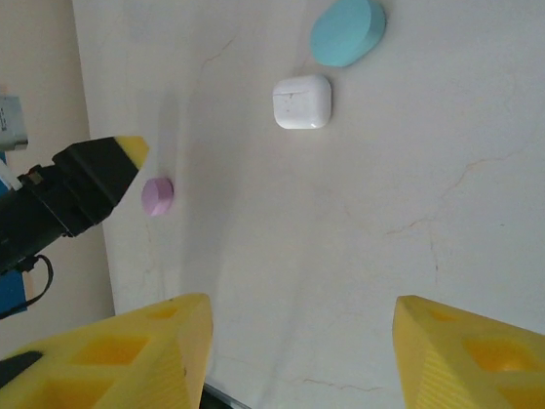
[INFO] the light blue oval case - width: 60 mm
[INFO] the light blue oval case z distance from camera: 272 mm
